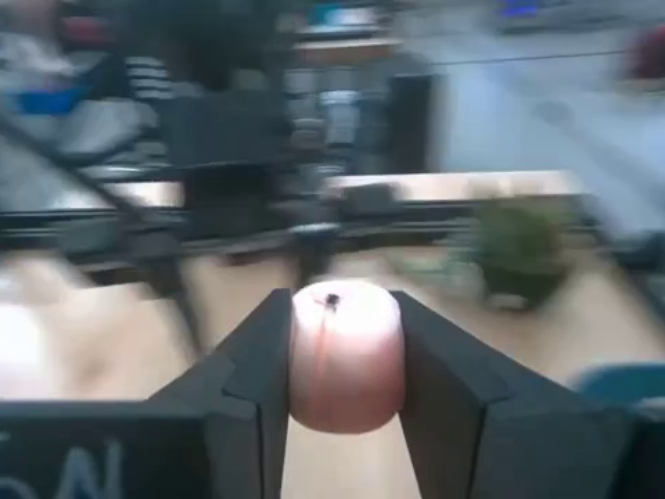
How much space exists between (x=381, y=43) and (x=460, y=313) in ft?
4.738

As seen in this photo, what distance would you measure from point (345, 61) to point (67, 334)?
55.00 inches

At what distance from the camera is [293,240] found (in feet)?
0.759

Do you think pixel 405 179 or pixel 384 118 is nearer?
pixel 405 179

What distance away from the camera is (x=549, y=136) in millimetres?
3091

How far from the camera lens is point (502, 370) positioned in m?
0.072

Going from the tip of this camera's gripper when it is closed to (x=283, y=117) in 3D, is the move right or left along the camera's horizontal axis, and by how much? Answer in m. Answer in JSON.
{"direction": "left", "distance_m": 0.023}

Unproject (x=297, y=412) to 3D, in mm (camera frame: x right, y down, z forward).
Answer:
(-7, 33, 91)

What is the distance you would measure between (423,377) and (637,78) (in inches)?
180.09

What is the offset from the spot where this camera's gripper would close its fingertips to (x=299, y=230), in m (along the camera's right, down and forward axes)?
(-0.018, -0.027, 0.123)

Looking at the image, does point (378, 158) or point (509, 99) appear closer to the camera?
point (378, 158)

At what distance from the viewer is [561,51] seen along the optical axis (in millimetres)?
4506

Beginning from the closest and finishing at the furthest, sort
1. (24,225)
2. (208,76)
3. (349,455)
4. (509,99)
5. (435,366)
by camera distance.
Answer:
(435,366)
(208,76)
(349,455)
(24,225)
(509,99)

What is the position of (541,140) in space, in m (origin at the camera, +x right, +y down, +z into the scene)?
(1.343, -0.706, 3.029)

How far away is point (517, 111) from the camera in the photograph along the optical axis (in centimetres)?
348.9

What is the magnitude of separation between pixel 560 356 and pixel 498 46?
16.083ft

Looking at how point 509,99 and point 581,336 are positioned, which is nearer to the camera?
point 581,336

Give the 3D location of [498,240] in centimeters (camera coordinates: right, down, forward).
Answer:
(13.4, -0.7, 38.0)

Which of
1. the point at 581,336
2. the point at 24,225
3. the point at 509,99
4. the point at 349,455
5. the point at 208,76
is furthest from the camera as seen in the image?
the point at 509,99

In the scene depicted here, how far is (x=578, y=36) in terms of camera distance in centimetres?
452.9

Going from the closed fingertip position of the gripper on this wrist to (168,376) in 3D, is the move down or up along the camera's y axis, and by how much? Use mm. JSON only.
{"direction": "down", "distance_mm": 92}

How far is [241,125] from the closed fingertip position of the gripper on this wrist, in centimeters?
11.7

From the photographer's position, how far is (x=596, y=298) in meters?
0.451

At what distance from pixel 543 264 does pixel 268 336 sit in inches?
13.98

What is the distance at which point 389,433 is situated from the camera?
1.091 ft

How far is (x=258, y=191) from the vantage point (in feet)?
0.751

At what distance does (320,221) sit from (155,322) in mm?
270
